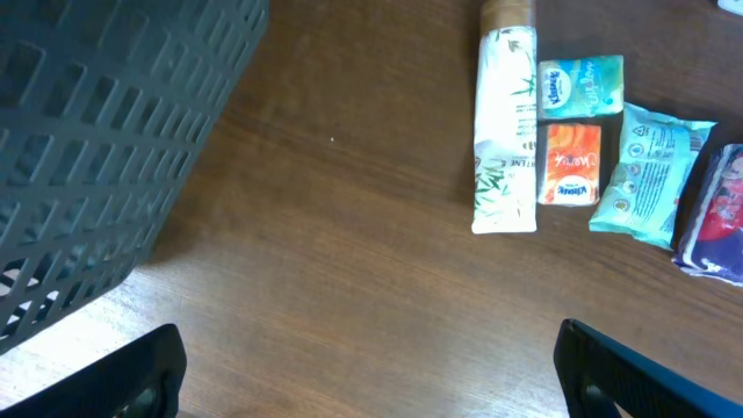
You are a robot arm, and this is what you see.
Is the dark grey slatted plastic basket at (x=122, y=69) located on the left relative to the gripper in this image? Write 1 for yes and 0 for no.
1

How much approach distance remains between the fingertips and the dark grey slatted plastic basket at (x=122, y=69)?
0.140 metres

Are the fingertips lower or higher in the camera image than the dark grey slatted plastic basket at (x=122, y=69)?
lower

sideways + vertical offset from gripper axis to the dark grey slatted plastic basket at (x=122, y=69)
left: 0.133 metres, then up: 0.052 metres

